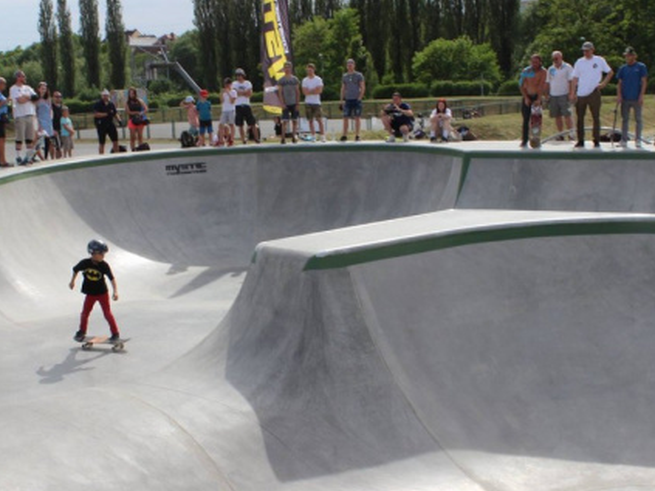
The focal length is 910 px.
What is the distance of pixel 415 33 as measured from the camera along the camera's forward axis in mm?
61510

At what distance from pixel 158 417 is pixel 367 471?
5.20 feet

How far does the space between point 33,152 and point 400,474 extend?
12.0 m

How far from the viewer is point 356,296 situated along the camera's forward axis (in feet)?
23.3

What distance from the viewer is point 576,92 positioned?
46.1 feet

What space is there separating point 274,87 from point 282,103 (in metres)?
1.51

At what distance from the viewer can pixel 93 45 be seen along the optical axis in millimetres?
65715

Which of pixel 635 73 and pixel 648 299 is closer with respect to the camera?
pixel 648 299

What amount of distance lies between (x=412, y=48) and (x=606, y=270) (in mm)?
55188

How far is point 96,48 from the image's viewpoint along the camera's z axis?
2585 inches

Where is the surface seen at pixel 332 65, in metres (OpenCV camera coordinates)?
(0.27, -10.80, 55.27)

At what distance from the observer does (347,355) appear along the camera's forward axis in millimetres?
6849

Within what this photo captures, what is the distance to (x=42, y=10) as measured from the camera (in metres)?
65.3

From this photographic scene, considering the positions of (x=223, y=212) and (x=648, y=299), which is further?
(x=223, y=212)

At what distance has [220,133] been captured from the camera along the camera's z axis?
760 inches

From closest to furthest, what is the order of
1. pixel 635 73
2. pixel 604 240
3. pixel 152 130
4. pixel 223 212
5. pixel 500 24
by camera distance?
pixel 604 240, pixel 635 73, pixel 223 212, pixel 152 130, pixel 500 24

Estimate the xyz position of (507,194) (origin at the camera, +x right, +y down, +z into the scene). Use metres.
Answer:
(2.65, -0.76, 13.74)

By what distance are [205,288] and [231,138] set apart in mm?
6010

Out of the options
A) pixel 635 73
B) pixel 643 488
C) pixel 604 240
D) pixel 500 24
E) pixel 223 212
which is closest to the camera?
pixel 643 488

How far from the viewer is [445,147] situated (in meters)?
14.9

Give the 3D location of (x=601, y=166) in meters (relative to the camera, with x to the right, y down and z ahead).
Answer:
(3.91, -1.13, 13.34)

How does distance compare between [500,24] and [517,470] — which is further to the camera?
[500,24]

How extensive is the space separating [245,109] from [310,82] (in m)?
1.70
